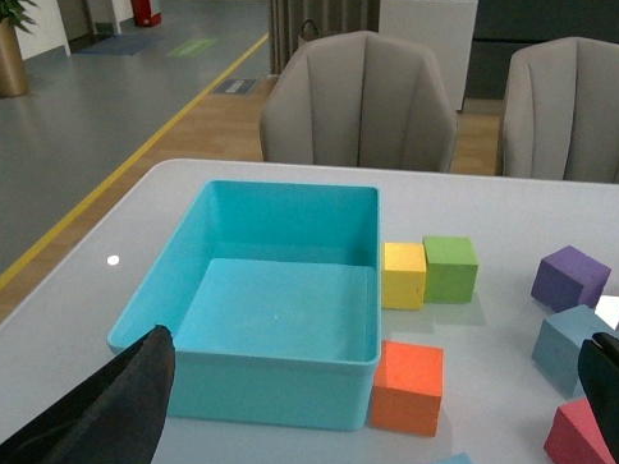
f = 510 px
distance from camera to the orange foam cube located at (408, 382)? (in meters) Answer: 0.453 m
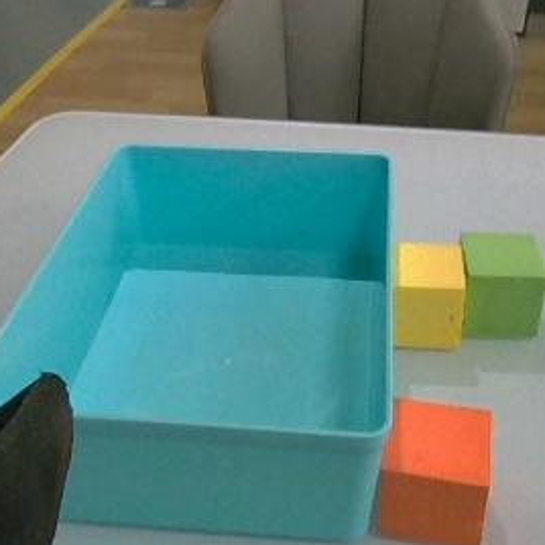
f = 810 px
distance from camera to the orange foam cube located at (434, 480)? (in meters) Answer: 0.450 m
